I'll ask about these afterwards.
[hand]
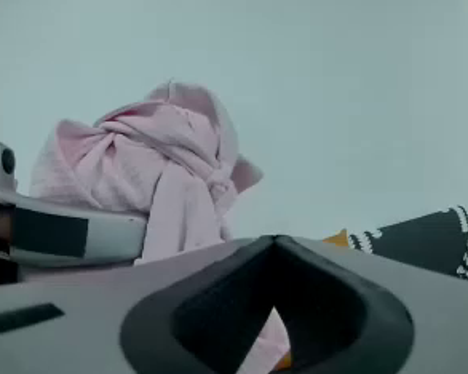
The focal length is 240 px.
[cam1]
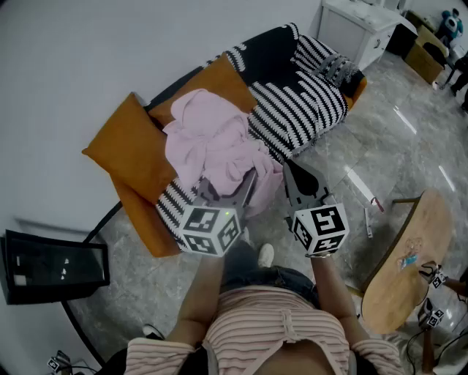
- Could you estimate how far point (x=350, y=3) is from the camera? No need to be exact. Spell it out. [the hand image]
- Seven hundred seventy-five millimetres
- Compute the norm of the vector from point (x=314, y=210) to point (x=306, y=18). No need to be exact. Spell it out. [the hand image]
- Eight hundred eight millimetres
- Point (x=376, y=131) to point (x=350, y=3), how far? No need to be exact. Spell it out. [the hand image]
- Six hundred four millimetres
